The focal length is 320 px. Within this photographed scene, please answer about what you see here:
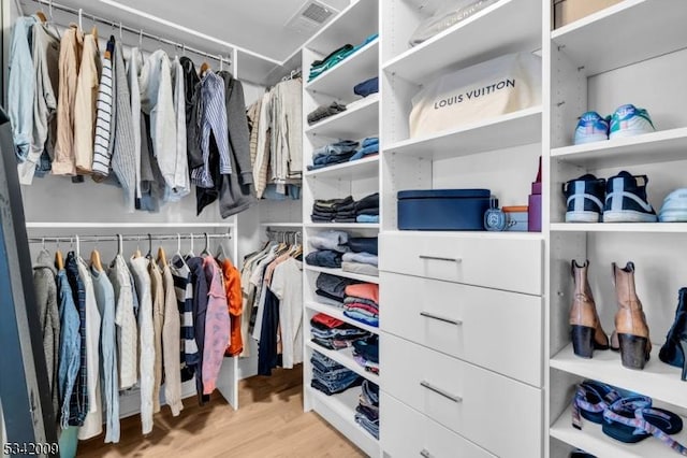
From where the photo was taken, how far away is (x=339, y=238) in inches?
69.4

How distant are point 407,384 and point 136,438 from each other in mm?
1568

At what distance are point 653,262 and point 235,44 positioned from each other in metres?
2.53

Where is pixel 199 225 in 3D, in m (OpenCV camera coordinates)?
(-0.84, -0.02, 1.89)

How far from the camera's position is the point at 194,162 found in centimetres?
176

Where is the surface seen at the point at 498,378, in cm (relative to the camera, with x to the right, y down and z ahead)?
(48, 46, 100)

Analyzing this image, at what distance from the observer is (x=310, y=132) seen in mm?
1939

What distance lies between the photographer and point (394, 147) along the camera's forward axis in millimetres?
1398

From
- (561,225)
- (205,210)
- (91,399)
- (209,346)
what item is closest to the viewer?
(561,225)

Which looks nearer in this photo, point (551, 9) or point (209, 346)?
point (551, 9)

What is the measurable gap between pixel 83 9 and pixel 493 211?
2.15m

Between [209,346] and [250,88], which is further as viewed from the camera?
[250,88]

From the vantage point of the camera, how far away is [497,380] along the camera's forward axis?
3.30ft

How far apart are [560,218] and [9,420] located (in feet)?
5.39

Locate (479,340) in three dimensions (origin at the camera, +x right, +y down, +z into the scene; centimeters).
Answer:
(44, 36, 105)

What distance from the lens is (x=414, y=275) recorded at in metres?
1.25

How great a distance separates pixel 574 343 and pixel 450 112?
89cm

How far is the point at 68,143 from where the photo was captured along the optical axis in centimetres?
141

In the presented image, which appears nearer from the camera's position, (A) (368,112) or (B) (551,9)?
(B) (551,9)

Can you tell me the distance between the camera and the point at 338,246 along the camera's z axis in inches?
69.4

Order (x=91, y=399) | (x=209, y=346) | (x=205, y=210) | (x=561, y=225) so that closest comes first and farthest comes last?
(x=561, y=225) < (x=91, y=399) < (x=209, y=346) < (x=205, y=210)

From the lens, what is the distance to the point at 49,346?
134cm

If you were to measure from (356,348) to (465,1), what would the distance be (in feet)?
5.14
